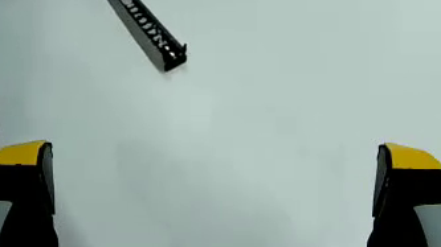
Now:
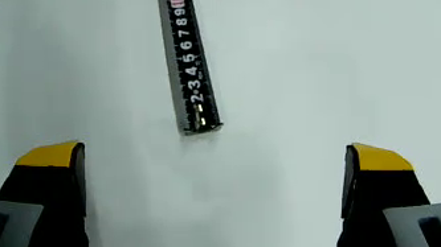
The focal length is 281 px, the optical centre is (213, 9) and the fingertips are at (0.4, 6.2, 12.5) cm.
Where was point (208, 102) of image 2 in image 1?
[180, 55]
